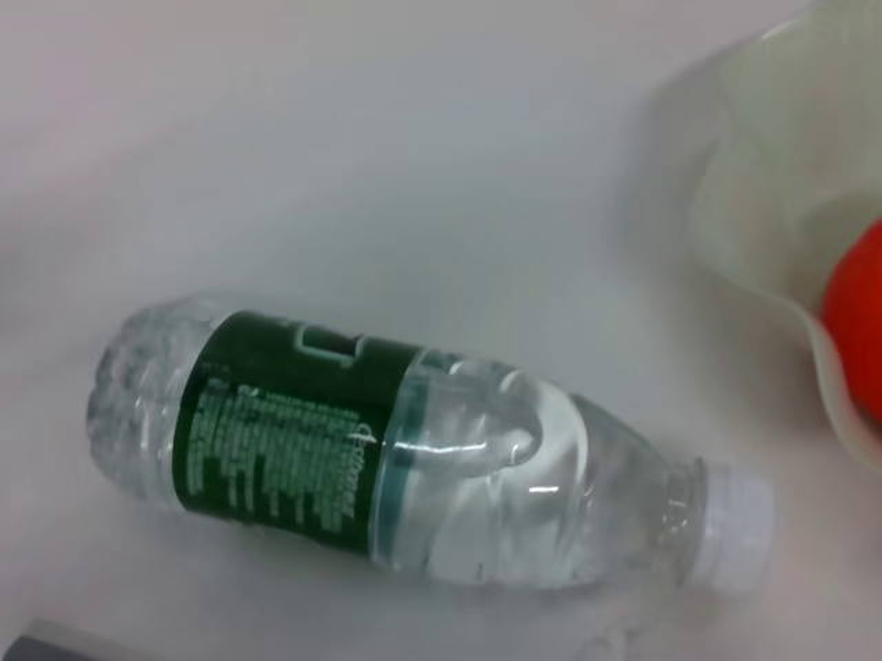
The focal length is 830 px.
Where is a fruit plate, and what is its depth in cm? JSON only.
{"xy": [788, 193], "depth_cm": 28.9}
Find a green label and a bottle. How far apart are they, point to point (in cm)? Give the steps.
Green label: pixel (285, 402), depth ≈ 20.7 cm
Bottle: pixel (438, 464), depth ≈ 20.6 cm
Gap in the image plane ≈ 4.1 cm
Depth gap = 20.7 - 20.6 = 0.1 cm
Distance = √(gap in the image plane² + depth gap²) = √(4.1² + 0.1²) = 4.1 cm
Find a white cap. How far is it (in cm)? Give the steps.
Position in the image: (739, 508)
Opposite edges: (724, 591), (746, 471)
Span in pixels = √((746 - 724)² + (591 - 471)²) = 122 px
Actual span ≈ 3.0 cm
Distance from the camera = focal length × actual span / span in pixels = 830 × 3.0 / 122 = 20.4 cm
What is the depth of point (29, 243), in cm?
31.3
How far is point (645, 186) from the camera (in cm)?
31.4
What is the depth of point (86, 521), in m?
0.254
